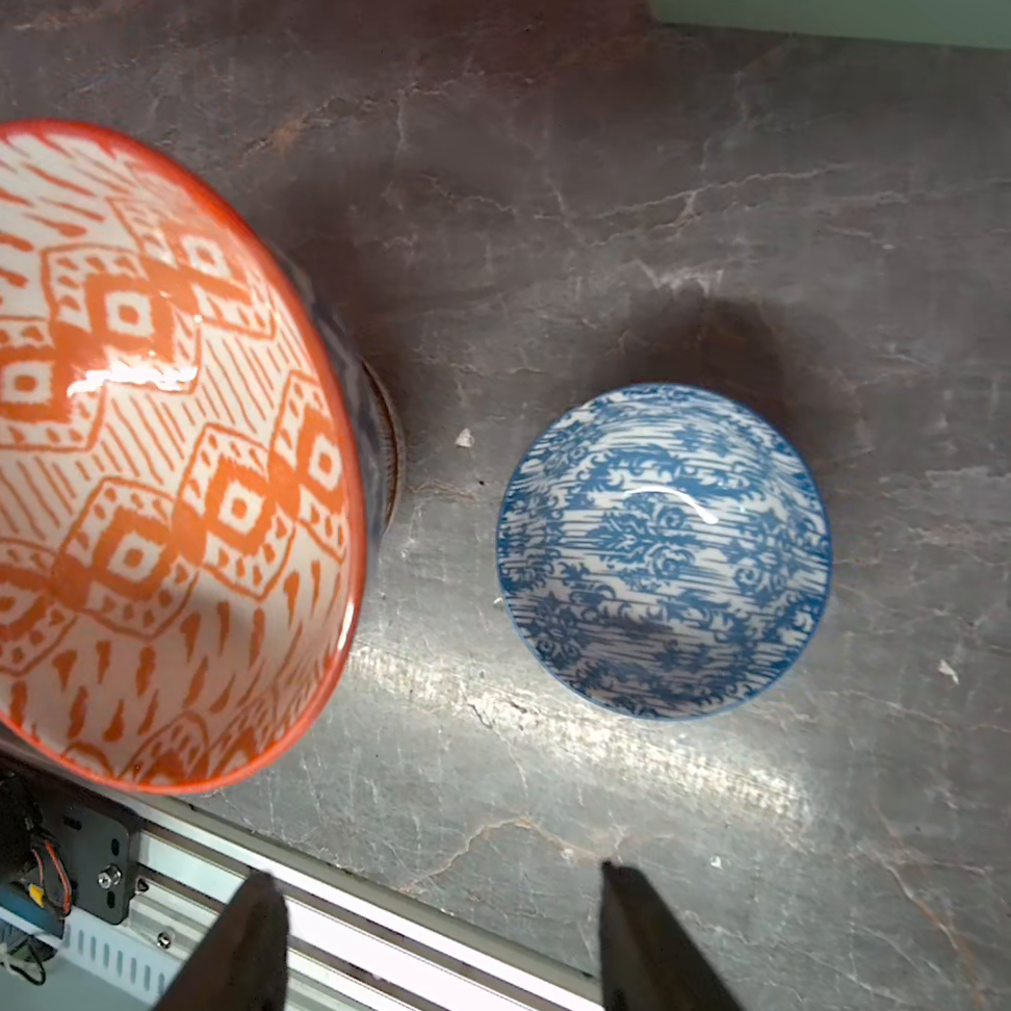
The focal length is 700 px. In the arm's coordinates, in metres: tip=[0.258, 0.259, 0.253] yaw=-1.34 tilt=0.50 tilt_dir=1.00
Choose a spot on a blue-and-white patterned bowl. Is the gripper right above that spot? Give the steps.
Blue-and-white patterned bowl: at (664, 546)
Where the gripper would land: (619, 582)
Error right in the image ≈ 0.017 m
Error up in the image ≈ 0.016 m
Image right, in the arm's axes = (cos(yaw), sin(yaw)) = (cos(-1.34), sin(-1.34)) = (0.229, -0.973)
Image up, in the arm's axes = (-sin(yaw), cos(yaw)) = (0.973, 0.229)
Move = error right × image right + error up × image up = 0.017 × (0.229, -0.973) + 0.016 × (0.973, 0.229) = (0.019, -0.013) m
New position = tip + move = (0.258, 0.259) + (0.019, -0.013) = (0.277, 0.246) m
Length of the move = √(0.019² + (-0.013)²) = 0.023 m
Lined up (within 0.02 m)? 0.023 ≥ 0.02, so no
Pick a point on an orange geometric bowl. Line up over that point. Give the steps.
Orange geometric bowl: at (129, 542)
Where the gripper would land: (619, 582)
Error right in the image ≈ -0.105 m
Error up in the image ≈ 0.034 m
Image right, in the arm's axes = (cos(yaw), sin(yaw)) = (cos(-1.34), sin(-1.34)) = (0.229, -0.973)
Image up, in the arm's axes = (-sin(yaw), cos(yaw)) = (0.973, 0.229)
Move = error right × image right + error up × image up = -0.105 × (0.229, -0.973) + 0.034 × (0.973, 0.229) = (0.009, 0.110) m
New position = tip + move = (0.258, 0.259) + (0.009, 0.110) = (0.267, 0.369) m
Length of the move = √(0.009² + 0.110²) = 0.110 m
Already lined up (within 0.02 m)? 0.110 ≥ 0.02, so no
